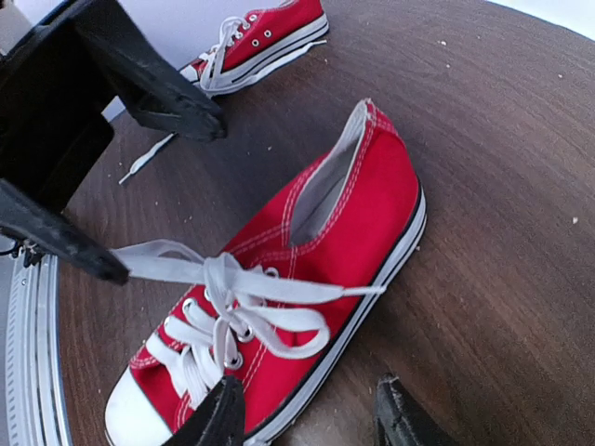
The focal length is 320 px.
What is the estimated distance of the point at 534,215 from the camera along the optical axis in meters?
0.166

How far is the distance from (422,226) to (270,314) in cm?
10.2

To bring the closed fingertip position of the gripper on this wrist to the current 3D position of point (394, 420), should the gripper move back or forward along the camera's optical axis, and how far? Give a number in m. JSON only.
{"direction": "back", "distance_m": 0.022}

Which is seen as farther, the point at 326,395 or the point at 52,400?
the point at 52,400

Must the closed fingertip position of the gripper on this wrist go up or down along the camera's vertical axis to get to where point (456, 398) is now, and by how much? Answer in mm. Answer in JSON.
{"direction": "down", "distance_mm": 35}

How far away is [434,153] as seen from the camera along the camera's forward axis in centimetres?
21.8

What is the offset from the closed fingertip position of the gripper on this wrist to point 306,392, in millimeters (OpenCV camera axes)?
(0, 30, 47)

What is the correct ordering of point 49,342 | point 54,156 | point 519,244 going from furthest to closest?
point 49,342
point 519,244
point 54,156

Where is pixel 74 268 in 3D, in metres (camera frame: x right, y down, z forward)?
(-0.255, 0.053, 0.289)

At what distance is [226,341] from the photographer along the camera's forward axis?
14.8cm

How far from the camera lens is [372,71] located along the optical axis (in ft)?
0.991

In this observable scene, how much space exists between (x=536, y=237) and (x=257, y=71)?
352 millimetres

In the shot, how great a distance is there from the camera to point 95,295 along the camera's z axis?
253mm

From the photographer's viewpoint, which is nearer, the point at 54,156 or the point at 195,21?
the point at 54,156

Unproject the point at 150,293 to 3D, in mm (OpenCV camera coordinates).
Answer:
(-123, 59, 232)

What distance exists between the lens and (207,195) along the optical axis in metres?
0.272

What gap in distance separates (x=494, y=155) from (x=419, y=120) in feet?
0.230

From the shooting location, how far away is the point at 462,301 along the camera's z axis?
156 millimetres

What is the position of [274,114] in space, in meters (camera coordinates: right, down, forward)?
(-0.028, -0.108, 0.309)

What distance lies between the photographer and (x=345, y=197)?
16.6 centimetres

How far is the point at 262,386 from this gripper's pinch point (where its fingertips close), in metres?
0.056

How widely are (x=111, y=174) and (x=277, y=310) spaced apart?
1.162 ft

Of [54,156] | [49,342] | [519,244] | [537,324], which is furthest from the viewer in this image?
[49,342]

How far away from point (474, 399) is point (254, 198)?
207 millimetres

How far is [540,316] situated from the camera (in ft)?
0.439

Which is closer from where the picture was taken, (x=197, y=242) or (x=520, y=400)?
(x=520, y=400)

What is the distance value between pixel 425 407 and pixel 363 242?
0.302 ft
